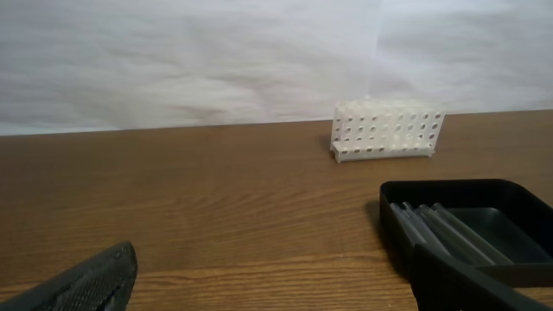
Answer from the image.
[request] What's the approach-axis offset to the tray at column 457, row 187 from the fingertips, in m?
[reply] 0.250
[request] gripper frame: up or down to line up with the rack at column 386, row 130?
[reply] down
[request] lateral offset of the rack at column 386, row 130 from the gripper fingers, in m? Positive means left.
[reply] -0.170
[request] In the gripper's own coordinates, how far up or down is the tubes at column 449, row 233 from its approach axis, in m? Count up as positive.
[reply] -0.159
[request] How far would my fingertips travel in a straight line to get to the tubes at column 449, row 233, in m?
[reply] 0.327
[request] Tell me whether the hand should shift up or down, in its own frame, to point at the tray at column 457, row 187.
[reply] down
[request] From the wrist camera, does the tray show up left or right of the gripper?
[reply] right
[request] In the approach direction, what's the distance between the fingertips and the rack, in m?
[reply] 0.378
